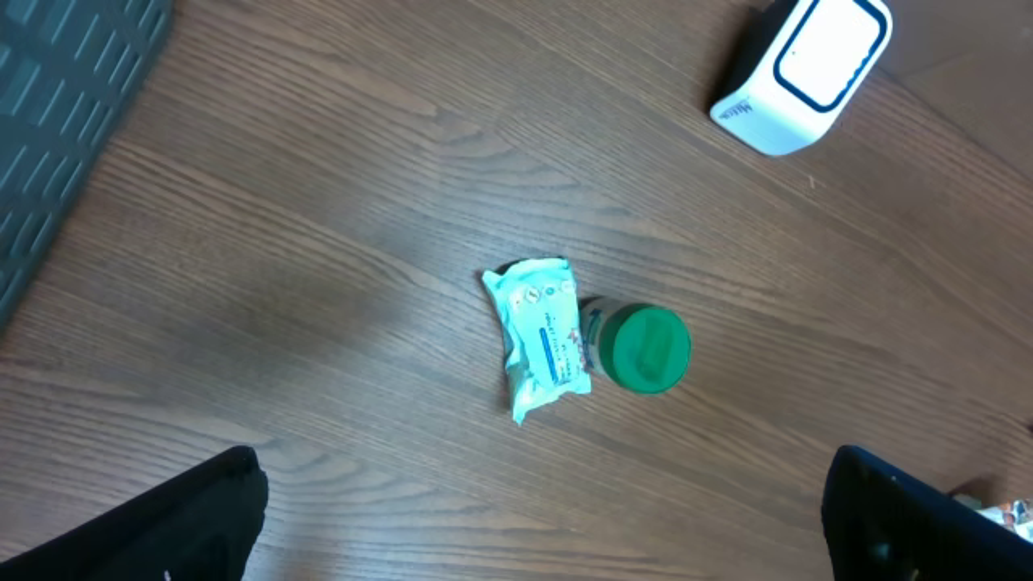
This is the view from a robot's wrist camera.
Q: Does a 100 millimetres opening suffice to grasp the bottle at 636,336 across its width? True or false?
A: True.
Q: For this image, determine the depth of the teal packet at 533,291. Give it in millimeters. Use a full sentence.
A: The depth of the teal packet at 533,291 is 423 millimetres.
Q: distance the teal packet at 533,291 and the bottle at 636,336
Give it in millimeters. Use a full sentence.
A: A straight line from the teal packet at 533,291 to the bottle at 636,336 would be 91 millimetres long.
